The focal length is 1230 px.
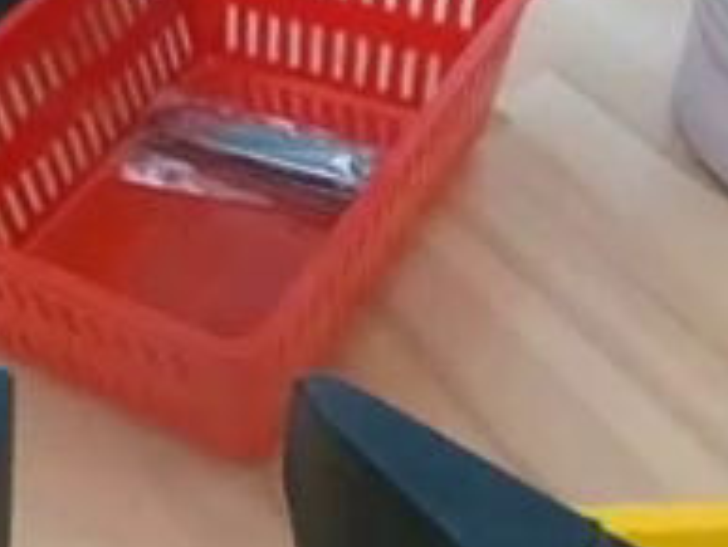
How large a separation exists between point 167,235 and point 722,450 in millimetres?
137

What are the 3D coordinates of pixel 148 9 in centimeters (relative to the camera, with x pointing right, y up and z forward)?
(-6.2, 7.6, 34.5)

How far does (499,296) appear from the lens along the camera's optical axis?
0.310 m

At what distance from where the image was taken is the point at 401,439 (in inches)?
3.70

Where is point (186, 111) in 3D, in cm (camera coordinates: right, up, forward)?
(-5.1, 4.6, 34.7)

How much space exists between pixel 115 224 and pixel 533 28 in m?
0.144

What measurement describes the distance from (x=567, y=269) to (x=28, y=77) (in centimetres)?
14.2

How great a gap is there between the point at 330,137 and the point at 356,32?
0.038 metres

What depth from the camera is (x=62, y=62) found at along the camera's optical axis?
0.317 metres

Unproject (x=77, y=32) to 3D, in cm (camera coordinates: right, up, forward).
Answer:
(-7.7, 6.5, 32.0)

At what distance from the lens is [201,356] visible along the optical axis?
22.8cm

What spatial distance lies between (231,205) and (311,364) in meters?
0.061

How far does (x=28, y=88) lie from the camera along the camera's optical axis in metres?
0.308

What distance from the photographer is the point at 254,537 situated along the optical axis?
0.857 feet

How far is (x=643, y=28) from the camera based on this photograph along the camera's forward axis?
38.3 centimetres

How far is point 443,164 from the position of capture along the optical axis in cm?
31.2

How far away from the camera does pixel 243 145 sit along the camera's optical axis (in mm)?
331

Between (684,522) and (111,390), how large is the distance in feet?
0.410
